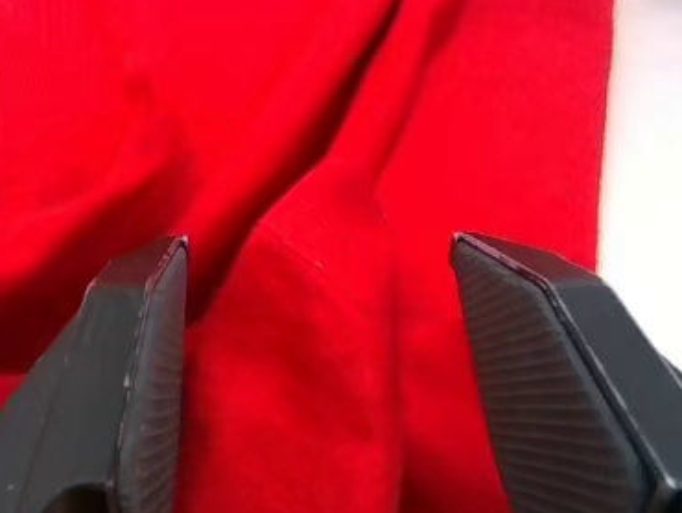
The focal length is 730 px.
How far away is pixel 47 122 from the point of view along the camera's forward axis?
0.386 feet

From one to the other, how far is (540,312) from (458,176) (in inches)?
2.18

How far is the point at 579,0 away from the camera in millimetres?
150

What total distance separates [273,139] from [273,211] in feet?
0.066

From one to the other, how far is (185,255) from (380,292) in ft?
0.093

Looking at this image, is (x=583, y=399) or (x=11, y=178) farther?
(x=11, y=178)

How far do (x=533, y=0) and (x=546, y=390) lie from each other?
99 mm

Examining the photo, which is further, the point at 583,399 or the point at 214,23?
the point at 214,23

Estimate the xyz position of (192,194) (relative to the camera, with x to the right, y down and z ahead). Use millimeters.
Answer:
(-24, -10, 113)

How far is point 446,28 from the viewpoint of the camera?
141 mm

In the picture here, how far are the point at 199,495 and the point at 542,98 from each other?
9.5cm

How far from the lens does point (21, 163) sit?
0.365 ft

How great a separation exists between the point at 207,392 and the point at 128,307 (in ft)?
0.078

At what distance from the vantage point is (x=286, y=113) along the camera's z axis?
121 millimetres

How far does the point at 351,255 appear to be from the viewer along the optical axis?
10.2 centimetres

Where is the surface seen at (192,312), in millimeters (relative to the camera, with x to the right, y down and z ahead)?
(-21, 8, 100)

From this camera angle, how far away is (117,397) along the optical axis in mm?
63

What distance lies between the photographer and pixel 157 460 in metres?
0.070

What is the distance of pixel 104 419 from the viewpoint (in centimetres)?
6.1

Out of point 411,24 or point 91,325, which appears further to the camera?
point 411,24

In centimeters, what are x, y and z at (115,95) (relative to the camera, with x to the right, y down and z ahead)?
(-4.0, -2.9, 12.3)
